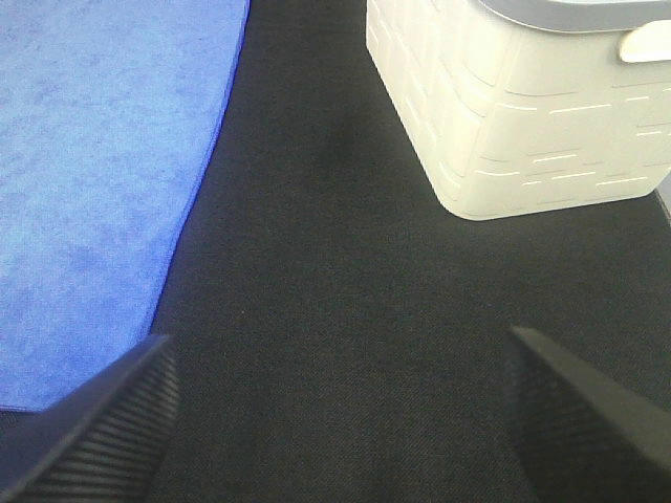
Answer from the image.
Side of the white container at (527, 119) with respect to the end effector: left or right?
A: left
B: right
B
Tool tip moves 0.6 m along its heading. Still short of the white container afterwards?
A: Yes
B: No
B
